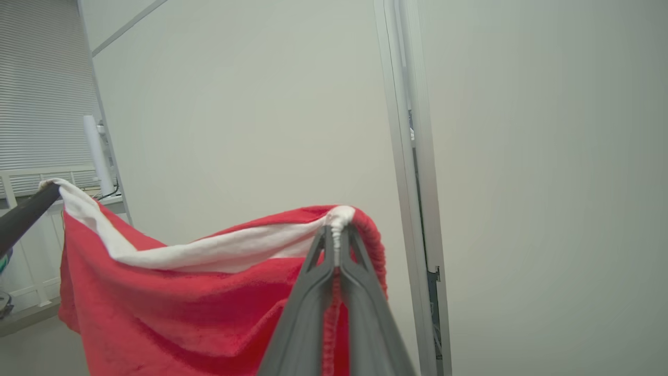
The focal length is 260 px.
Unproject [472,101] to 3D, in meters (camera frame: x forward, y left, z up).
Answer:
(0.437, -0.238, 0.183)

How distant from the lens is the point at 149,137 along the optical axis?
2.791ft

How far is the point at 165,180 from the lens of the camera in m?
0.85

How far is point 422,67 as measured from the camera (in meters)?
0.46

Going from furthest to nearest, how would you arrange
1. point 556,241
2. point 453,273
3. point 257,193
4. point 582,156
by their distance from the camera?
point 257,193 > point 453,273 > point 556,241 > point 582,156

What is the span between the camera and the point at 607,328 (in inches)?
15.81

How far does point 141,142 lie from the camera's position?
0.88 metres

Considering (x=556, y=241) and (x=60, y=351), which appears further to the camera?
(x=60, y=351)

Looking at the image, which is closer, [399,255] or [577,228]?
[577,228]

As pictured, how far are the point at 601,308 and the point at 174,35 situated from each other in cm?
114.8

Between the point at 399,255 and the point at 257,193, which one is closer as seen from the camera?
the point at 399,255

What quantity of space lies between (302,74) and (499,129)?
410 mm

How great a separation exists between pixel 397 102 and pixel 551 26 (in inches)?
9.82

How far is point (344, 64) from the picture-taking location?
524 mm

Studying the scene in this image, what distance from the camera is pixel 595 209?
0.39 m

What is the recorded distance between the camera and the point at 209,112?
708 mm

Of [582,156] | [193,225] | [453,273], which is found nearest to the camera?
[582,156]

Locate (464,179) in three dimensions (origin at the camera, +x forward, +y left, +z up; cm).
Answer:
(46.9, -23.9, 5.2)

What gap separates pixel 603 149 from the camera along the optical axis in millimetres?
369

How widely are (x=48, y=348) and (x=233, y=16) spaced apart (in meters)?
2.22

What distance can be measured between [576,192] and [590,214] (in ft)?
0.13

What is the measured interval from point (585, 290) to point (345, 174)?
472 mm

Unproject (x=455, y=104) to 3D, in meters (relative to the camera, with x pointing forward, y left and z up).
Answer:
(0.450, -0.215, 0.182)
